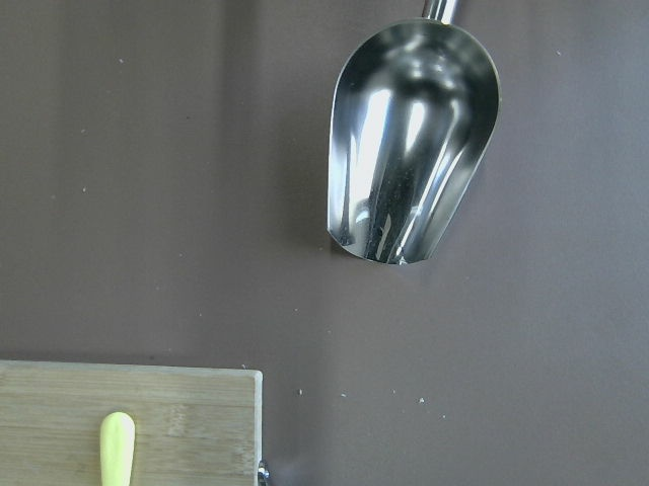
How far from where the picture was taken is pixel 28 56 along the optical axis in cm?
34.1

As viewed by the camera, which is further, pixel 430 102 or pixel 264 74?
pixel 264 74

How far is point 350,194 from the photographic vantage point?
0.970ft

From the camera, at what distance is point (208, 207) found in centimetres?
32.7

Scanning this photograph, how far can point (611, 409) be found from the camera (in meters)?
0.299

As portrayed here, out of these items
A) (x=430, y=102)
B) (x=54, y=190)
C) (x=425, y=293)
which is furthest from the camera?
(x=54, y=190)

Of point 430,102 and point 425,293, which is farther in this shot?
point 425,293

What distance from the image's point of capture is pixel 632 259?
0.300 m

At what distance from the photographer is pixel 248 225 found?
1.062 feet

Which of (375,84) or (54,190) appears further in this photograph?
(54,190)

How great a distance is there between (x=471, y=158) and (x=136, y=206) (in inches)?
8.97

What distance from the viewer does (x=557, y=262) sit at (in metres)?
0.304

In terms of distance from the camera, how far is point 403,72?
0.287 m

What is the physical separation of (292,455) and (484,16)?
0.321 metres

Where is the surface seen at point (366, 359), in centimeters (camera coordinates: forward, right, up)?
(31.5, 2.7, -8.0)

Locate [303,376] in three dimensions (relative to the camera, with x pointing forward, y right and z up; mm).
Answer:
(318, -15, -92)

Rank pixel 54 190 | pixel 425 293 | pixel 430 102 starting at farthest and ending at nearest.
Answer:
pixel 54 190
pixel 425 293
pixel 430 102

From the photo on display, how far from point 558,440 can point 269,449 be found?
0.622 ft

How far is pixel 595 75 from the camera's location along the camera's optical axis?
0.304 meters

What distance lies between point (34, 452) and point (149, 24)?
307mm

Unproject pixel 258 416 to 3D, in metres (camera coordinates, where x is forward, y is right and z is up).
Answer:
(0.307, -0.044, -0.115)

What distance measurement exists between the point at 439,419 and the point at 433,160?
169 mm

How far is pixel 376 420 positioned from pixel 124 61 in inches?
12.08
